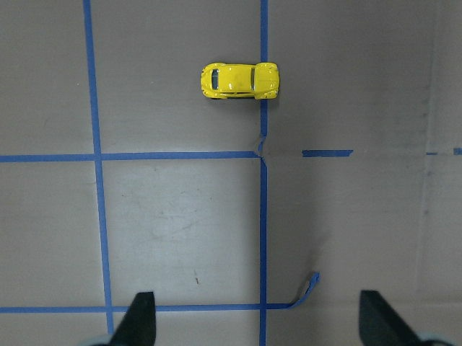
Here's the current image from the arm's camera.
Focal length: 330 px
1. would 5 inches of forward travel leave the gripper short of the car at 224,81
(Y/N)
Y
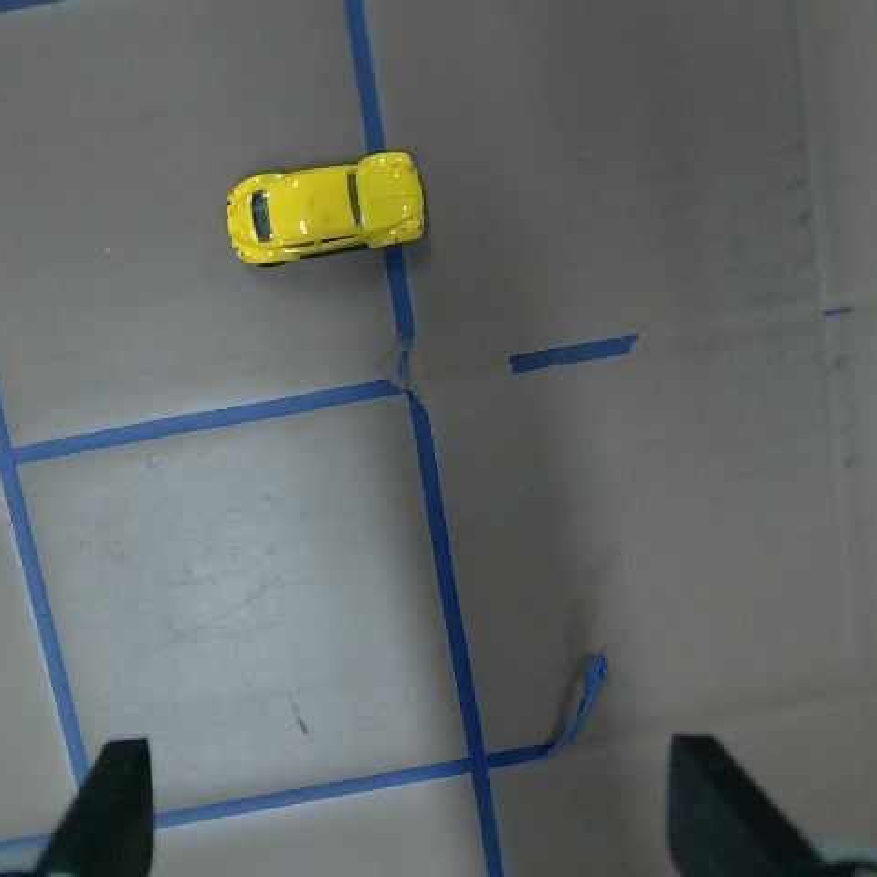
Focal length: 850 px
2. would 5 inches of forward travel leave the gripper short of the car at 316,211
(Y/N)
Y
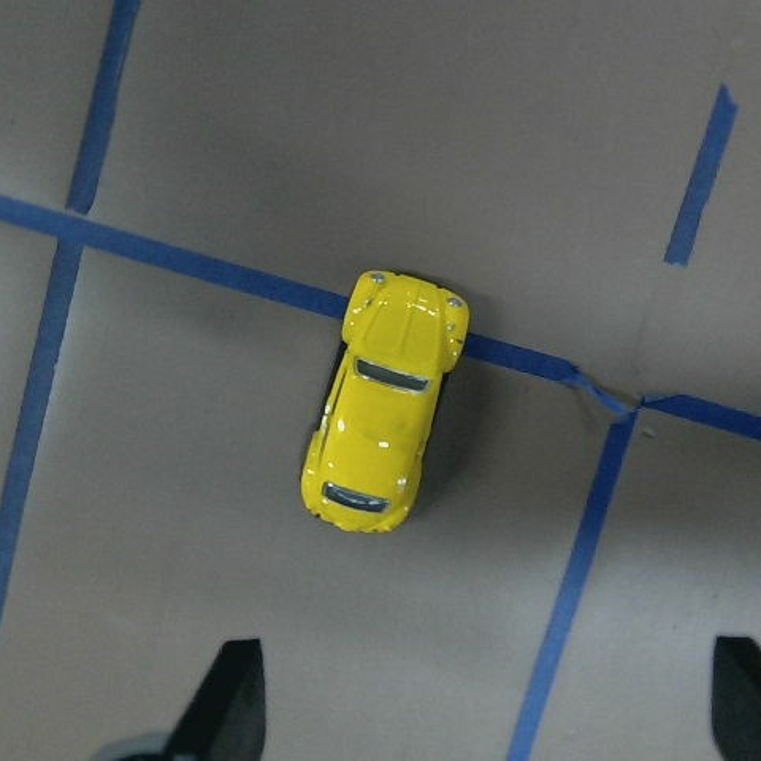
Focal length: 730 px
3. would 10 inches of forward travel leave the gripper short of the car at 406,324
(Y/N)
N
